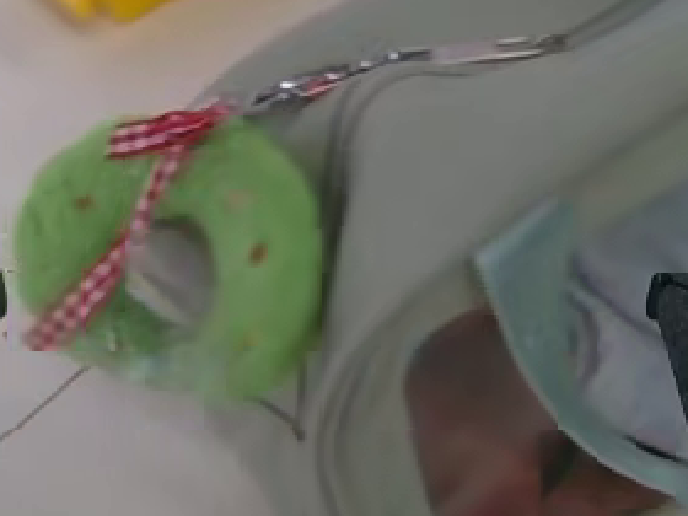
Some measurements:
How far is the surface at column 541, row 293 from me, looking through this camera? In cm, please. Return JSON. Answer: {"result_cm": 19.0}
Give me the depth of the surface at column 310, row 131. In cm, please. Return JSON. Answer: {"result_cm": 19.5}
What's the camera's distance to the surface at column 551, row 1? In cm, please. Return JSON. Answer: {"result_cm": 21.9}
the depth at the surface at column 497, row 254? In cm, please. Return JSON. Answer: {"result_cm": 17.9}
Please report the distance between the lens and the surface at column 305, row 399. In cm, please. Return JSON. Answer: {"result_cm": 18.8}
depth from camera for the surface at column 249, row 106
In cm, please. Return JSON. Answer: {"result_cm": 19.9}
Give the depth of the surface at column 119, row 217 relative to the camera. In cm, please. Return JSON. Answer: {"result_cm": 19.3}
